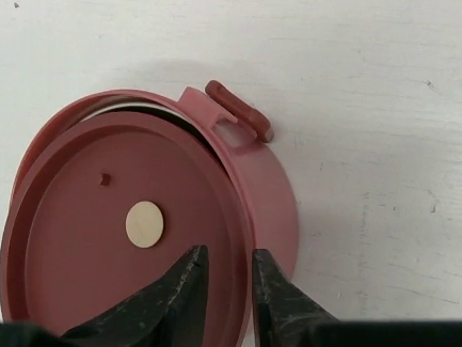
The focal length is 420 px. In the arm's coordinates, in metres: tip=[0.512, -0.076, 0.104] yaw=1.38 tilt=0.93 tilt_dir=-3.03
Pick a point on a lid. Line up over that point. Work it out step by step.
Lid: pixel (125, 190)
Spot straight below the gripper: (249, 251)
Error right in the picture: about -0.064 m
Error up in the picture: about 0.025 m
Picture right, in the arm's axes = (cos(yaw), sin(yaw)) = (cos(1.38), sin(1.38)) = (0.190, 0.982)
Picture up, in the arm's axes = (-sin(yaw), cos(yaw)) = (-0.982, 0.190)
Move = error right * picture right + error up * picture up = -0.064 * (0.190, 0.982) + 0.025 * (-0.982, 0.190) = (-0.037, -0.058) m
Target = tip + move = (0.512, -0.076) + (-0.037, -0.058) = (0.475, -0.134) m
Length of the move = sqrt((-0.037)^2 + (-0.058)^2) = 0.069 m
Lined up before moving (within 0.02 m)? 0.069 >= 0.02, so no
